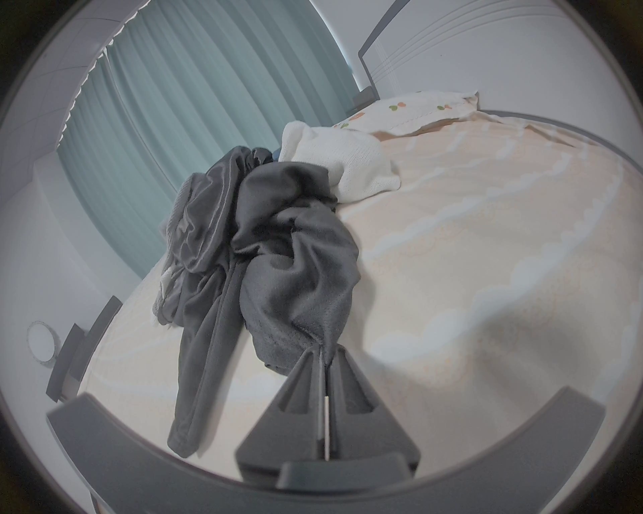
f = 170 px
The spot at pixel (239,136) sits 42 in from the camera.
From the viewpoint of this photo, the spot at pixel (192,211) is 6 in away.
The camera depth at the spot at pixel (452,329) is 3 in.
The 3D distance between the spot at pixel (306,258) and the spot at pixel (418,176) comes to 7 in.
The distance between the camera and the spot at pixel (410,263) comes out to 4 in.
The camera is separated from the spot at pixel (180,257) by 7 in.
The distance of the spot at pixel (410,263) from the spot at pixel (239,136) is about 59 in.
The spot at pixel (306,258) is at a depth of 5 in.
